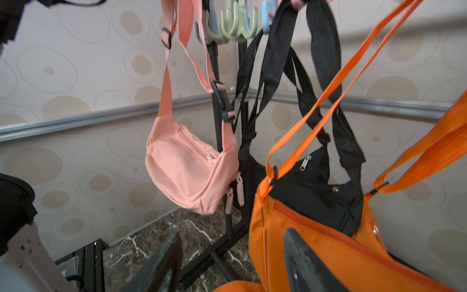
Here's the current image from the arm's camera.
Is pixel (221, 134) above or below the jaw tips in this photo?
above
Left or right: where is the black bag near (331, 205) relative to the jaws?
right
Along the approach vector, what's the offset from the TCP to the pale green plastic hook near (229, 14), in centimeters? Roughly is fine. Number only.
26
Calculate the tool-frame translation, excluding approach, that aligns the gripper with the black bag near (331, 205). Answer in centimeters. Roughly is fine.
17 right, 12 down
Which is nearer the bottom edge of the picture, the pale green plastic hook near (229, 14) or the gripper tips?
the gripper tips
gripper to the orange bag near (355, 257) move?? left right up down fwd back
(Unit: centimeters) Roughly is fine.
17 right, 15 down, 8 forward
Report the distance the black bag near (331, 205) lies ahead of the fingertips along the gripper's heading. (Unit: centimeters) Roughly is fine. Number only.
15
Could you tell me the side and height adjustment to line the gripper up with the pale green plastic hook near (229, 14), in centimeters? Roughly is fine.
1 left, 15 up
